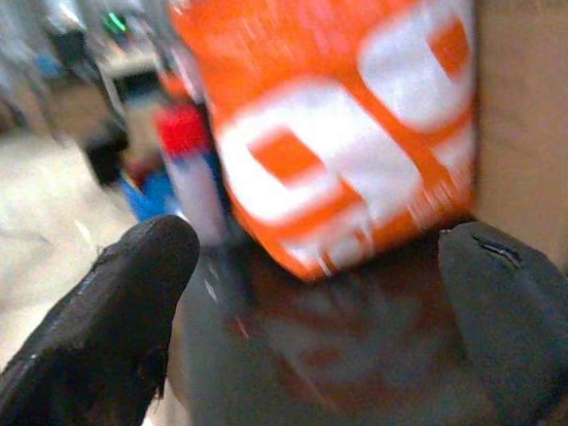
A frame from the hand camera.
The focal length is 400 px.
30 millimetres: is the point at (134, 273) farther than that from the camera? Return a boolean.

True

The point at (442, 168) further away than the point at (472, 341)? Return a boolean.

True

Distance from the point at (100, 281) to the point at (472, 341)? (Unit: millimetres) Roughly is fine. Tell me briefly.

About 74 millimetres.

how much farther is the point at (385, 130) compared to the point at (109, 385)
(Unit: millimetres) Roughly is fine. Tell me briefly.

About 353 millimetres.

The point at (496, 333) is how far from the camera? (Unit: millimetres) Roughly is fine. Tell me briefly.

Maybe 74 millimetres.

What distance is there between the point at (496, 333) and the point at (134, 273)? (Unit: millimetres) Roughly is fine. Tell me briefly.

Best guess: 68 millimetres.

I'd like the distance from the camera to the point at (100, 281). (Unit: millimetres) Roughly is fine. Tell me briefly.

Depth: 69 millimetres.

